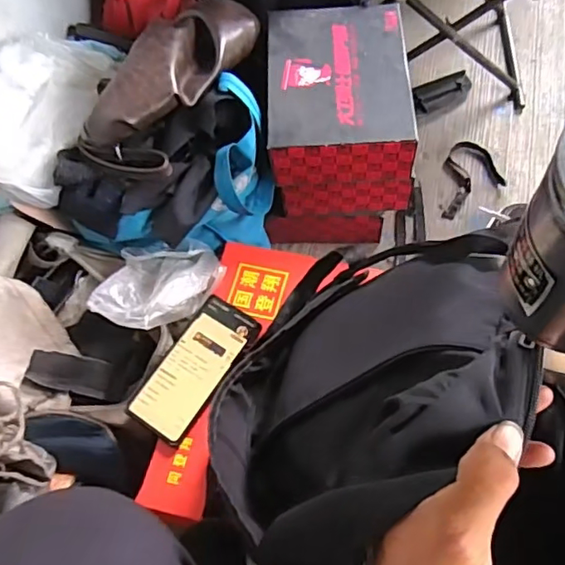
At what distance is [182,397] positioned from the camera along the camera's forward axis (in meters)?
0.608

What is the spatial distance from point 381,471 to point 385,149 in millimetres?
411

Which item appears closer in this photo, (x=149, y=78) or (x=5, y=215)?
(x=149, y=78)

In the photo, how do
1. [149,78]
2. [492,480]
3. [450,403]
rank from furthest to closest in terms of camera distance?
1. [149,78]
2. [450,403]
3. [492,480]

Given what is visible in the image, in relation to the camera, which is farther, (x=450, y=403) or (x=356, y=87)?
(x=356, y=87)

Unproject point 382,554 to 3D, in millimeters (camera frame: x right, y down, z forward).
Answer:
(47, 127, 267)

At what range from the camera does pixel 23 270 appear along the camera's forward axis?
701 mm

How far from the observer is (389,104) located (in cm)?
61.4

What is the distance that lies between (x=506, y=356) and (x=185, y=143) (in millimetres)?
444

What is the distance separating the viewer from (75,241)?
65.9cm

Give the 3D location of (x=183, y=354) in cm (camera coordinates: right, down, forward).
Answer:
(-10.6, 7.8, 62.4)

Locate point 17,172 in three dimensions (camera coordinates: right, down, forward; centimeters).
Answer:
(-28.0, -11.8, 61.6)

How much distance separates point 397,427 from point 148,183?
0.434 meters

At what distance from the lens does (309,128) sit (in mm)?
611

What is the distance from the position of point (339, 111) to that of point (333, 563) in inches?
18.44

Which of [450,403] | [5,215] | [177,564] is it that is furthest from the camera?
[5,215]

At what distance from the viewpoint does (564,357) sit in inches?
11.68

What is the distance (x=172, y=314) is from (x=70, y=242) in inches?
5.77

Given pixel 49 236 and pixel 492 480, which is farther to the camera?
pixel 49 236

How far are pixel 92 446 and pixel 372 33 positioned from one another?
1.848ft

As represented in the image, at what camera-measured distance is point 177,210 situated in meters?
0.616

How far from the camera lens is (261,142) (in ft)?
2.054

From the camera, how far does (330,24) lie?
661mm
